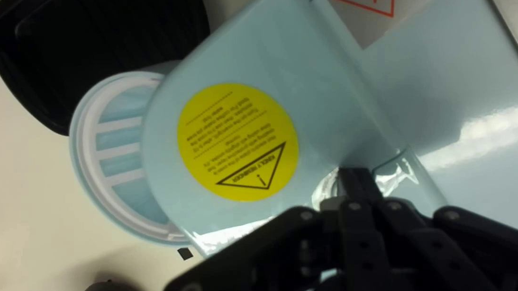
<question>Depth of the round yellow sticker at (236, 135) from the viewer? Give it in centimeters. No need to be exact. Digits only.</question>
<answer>18</answer>
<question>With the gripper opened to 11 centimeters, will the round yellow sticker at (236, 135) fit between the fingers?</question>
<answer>yes</answer>
